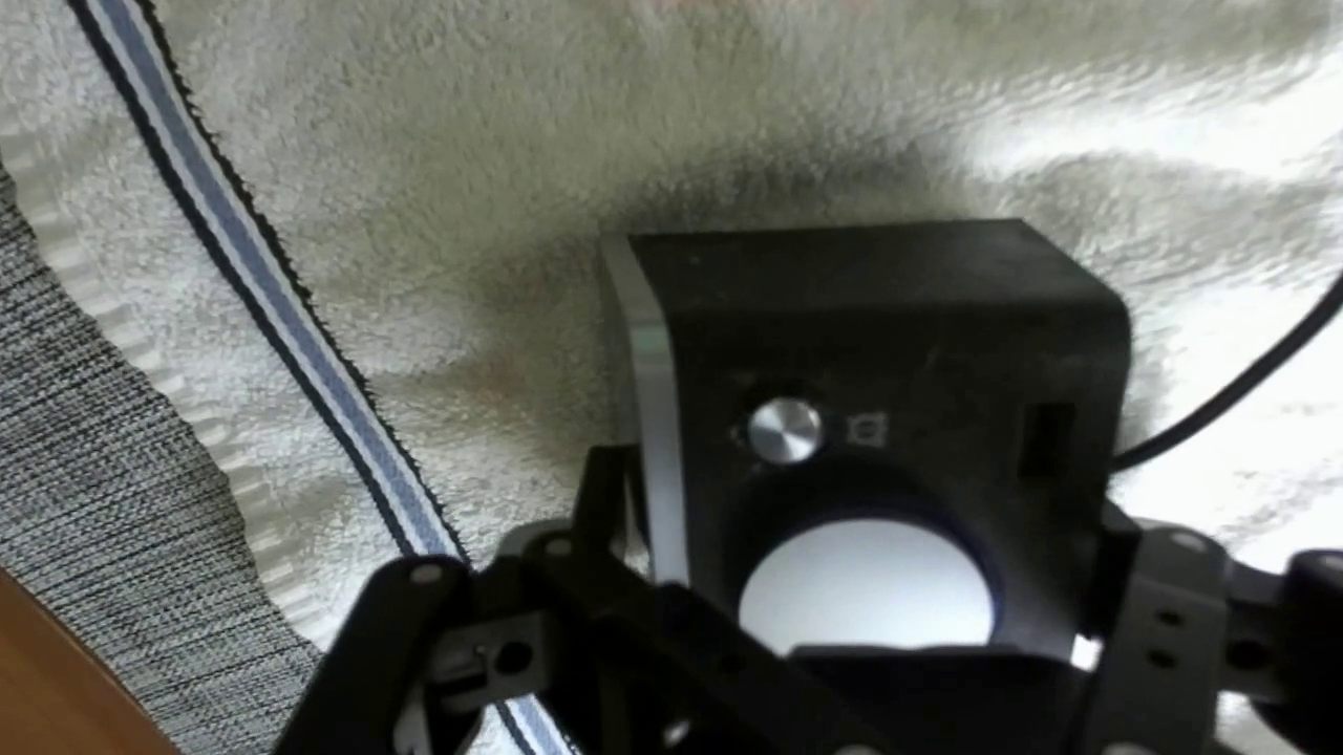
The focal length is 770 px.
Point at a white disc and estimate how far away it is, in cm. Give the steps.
Pixel: (869, 583)
Edge pixels: (745, 589), (985, 580)
Size in pixels = √((985 - 745)² + (589 - 580)²) = 240 px
Actual size ≈ 3.7 cm
Distance = focal length · actual size / size in pixels = 770 · 3.7 / 240 = 11.9 cm
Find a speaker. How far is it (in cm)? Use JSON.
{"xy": [869, 373], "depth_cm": 11.3}
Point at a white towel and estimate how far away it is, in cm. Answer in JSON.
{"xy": [454, 134], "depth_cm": 16.1}
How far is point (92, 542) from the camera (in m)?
0.221
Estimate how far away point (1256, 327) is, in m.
0.168
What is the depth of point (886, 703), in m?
0.088
